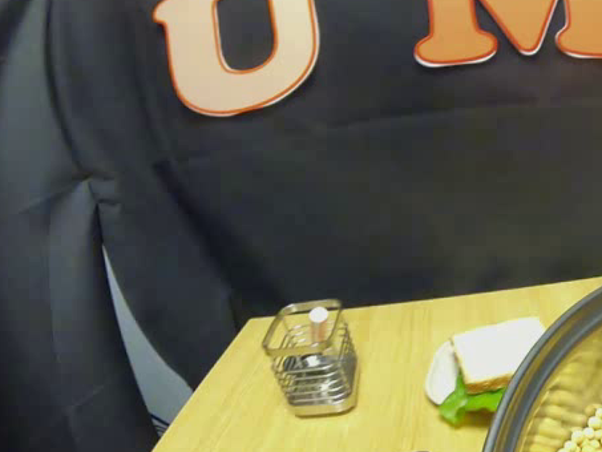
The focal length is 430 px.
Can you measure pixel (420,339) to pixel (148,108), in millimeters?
Roughly 508 mm.

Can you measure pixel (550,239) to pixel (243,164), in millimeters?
Roughly 409 mm.

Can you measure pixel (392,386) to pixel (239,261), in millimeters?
Roughly 374 mm.

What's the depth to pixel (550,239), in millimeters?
451 mm from the camera.

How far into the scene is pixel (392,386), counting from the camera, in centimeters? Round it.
Somewhere near 26 cm.

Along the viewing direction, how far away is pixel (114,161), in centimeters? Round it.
57 cm.

